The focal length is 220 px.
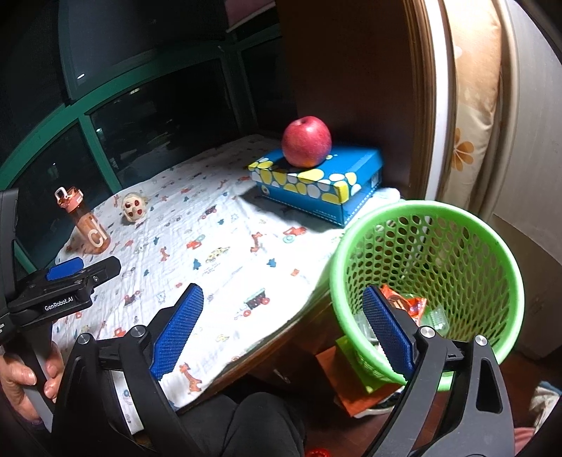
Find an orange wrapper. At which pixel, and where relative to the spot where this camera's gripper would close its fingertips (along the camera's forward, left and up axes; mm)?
(409, 302), offset (192, -224, -98)

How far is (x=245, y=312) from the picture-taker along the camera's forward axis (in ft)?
0.892

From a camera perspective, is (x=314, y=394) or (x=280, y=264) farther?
(x=314, y=394)

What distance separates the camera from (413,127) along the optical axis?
0.287m

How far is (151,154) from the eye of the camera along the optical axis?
0.696m

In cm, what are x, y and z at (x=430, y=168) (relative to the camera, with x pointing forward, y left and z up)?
(35.3, -29.8, 11.9)

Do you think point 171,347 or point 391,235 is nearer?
point 171,347

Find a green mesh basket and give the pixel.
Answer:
[456, 225]

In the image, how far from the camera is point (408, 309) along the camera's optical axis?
313 mm

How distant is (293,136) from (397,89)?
198 mm

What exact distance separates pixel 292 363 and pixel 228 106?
939 millimetres

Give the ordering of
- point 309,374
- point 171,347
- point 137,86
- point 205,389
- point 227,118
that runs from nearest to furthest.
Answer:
point 171,347 < point 205,389 < point 309,374 < point 137,86 < point 227,118

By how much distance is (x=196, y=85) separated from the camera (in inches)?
26.52

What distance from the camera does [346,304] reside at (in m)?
0.199

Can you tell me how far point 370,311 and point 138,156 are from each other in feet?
2.882

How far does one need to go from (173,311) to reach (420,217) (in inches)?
13.42

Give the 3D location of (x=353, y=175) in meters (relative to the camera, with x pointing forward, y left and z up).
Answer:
(0.314, -0.109, 0.079)

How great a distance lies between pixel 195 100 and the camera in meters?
0.708

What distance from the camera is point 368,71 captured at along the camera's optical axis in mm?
282
